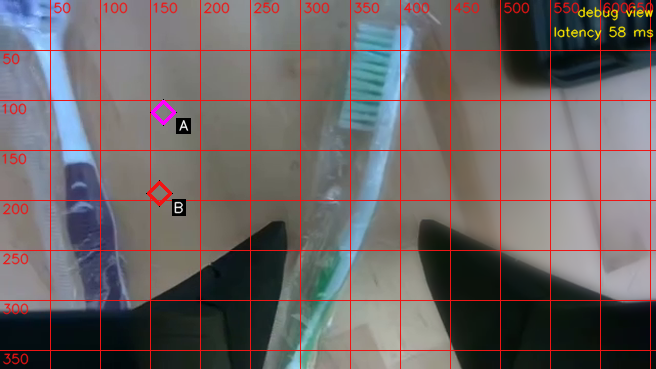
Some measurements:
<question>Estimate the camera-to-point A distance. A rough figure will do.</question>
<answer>87 mm.</answer>
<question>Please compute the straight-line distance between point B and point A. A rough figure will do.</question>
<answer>22 mm.</answer>
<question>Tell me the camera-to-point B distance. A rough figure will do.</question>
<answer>92 mm.</answer>
